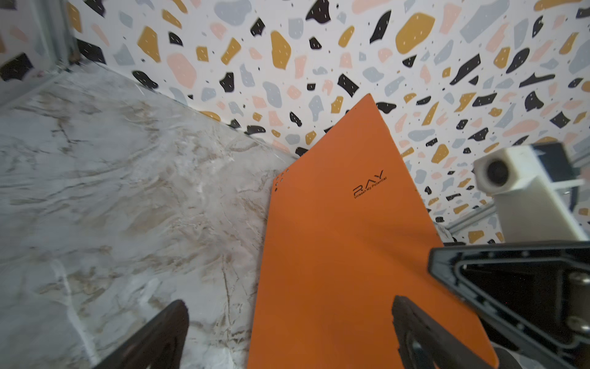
**how far do I still have to push forward to be even with the orange folder
Use inches. Leave out the unit.**
4.3

**Give the horizontal offset in the image from the fingertips to the orange folder. Use inches. Leave out the unit. Positive means right.**
2.5

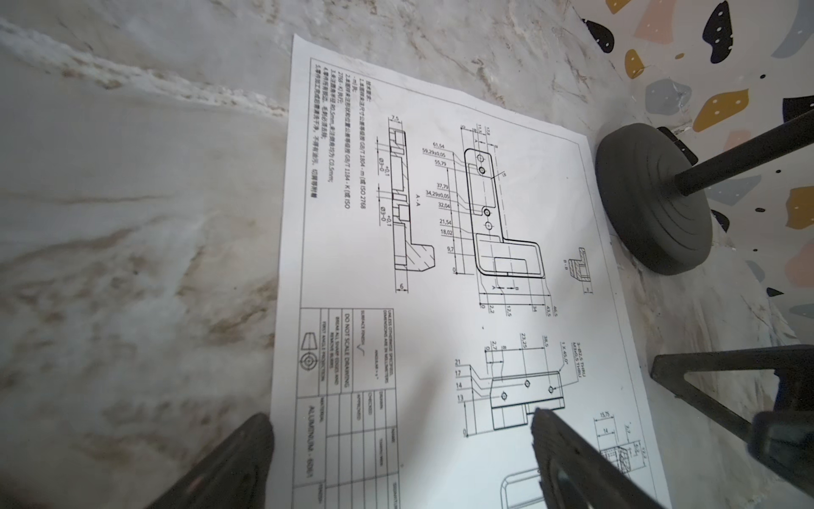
**how far do I still have to push forward to be even with the drawing sheet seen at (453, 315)
Use inches. Leave out the unit.**
1.9

**Give the horizontal offset in the image from the fingertips to the drawing sheet. Use inches. Leave out the unit. Count right as positive.**
1.1

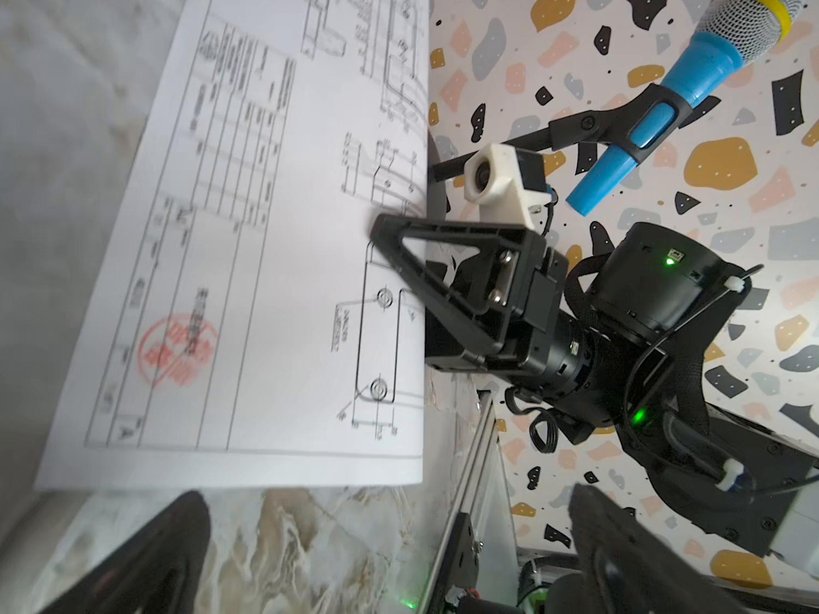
**how far do I still have to push forward to be even with the red stamp
Use inches. Leave out the unit.**
1.6

**Give the horizontal offset in the image from the fingertips to the red stamp. Use inches. Leave out the unit. Use signs: + is right.**
-2.6

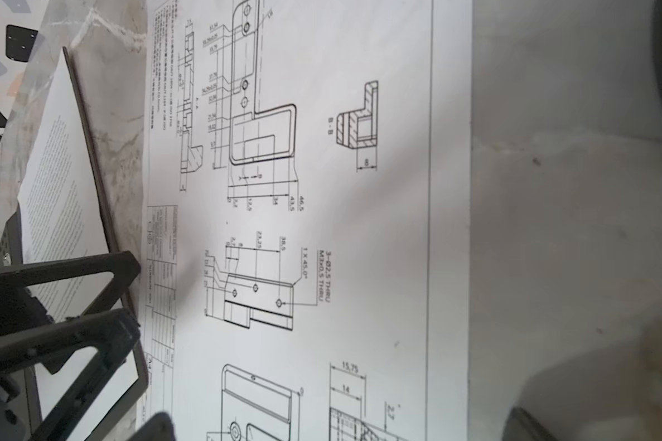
**how far do I still have to push forward to be even with the drawing sheet seen at (305, 262)
Use inches. Leave out the unit.**
2.3

**Give the horizontal offset in the image from the fingertips to the drawing sheet seen at (305, 262). Use inches. Leave out the unit. Use signs: + is right.**
-0.5

